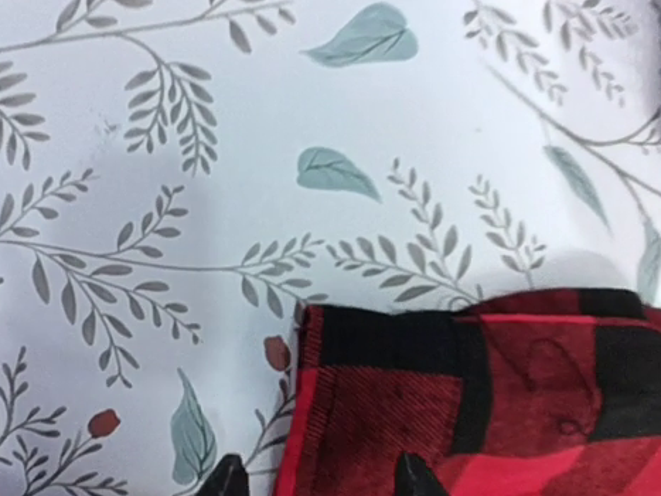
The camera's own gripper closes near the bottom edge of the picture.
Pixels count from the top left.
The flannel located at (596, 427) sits 76mm from the gripper's fingertips.
